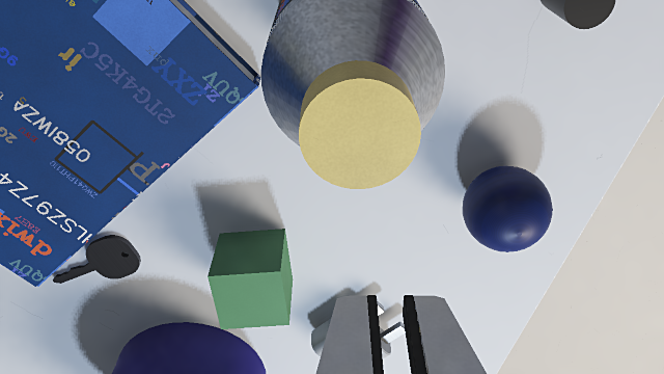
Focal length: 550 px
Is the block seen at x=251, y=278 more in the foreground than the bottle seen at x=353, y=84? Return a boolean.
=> False
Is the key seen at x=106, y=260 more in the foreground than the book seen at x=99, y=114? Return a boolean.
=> False
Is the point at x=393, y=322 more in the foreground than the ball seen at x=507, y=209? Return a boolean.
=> False
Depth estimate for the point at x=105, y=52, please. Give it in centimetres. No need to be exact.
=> ~24 centimetres
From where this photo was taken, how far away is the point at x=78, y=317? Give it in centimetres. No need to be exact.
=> ~34 centimetres
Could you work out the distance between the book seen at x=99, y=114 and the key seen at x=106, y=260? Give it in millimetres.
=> ~96 millimetres
